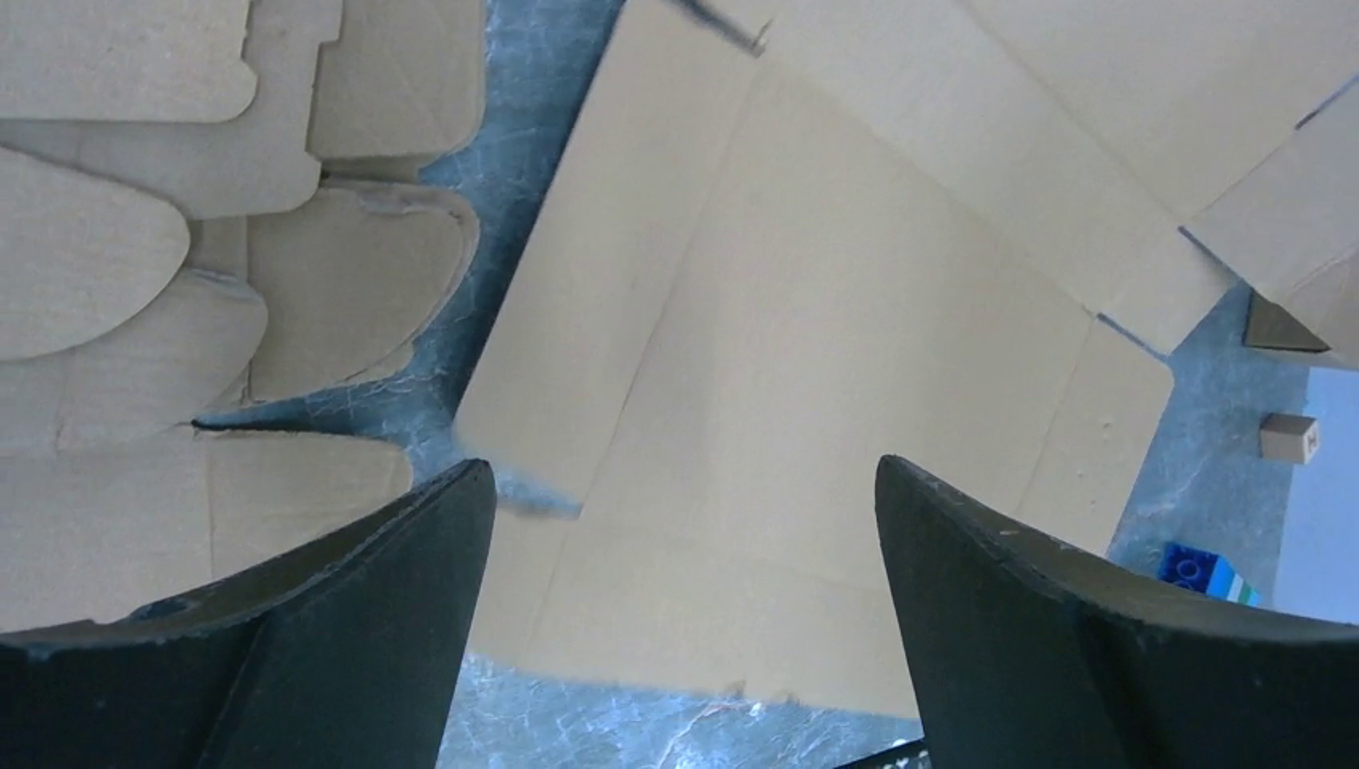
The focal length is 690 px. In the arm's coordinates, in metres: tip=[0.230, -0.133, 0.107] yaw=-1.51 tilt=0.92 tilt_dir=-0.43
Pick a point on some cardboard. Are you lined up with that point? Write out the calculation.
Cardboard: pixel (92, 236)
Where the gripper would land if it went straight down: (534, 419)
Gap right in the picture ≈ -0.106 m
Gap up in the picture ≈ 0.052 m
Picture right, in the arm's axes = (cos(yaw), sin(yaw)) = (cos(-1.51), sin(-1.51)) = (0.061, -0.998)
Picture up, in the arm's axes = (-sin(yaw), cos(yaw)) = (0.998, 0.061)
Move = gap right · picture right + gap up · picture up = -0.106 · (0.061, -0.998) + 0.052 · (0.998, 0.061) = (0.045, 0.109) m
Goal = tip + move = (0.230, -0.133) + (0.045, 0.109) = (0.275, -0.024) m
Length of the move = √(0.045² + 0.109²) = 0.118 m
Lined up (within 0.02 m)? 0.118 ≥ 0.02, so no
